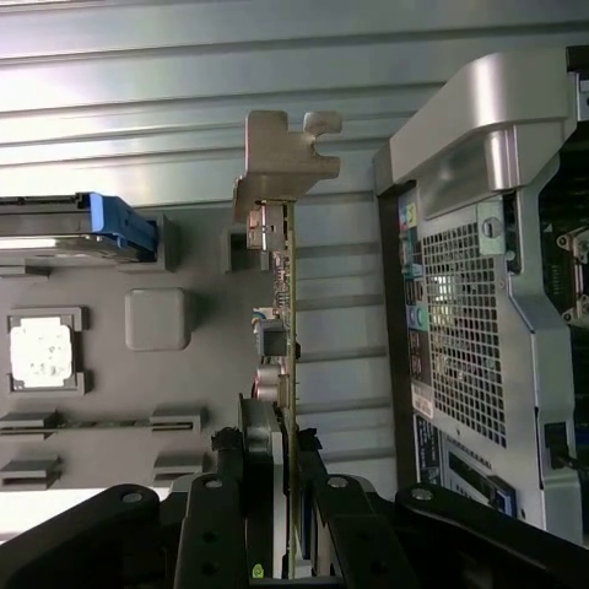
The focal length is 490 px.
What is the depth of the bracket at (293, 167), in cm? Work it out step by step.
Actual size ≈ 2.5 cm
Edge pixels: (245, 166), (338, 168)
Size in pixels = √((338 − 245)² + (168 − 166)²) = 93 px
Depth = focal length × actual size ÷ size in pixels = 490 × 2.5 ÷ 93 = 13.2 cm
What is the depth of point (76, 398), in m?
0.359
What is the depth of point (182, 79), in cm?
36.6
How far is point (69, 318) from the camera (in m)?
0.346
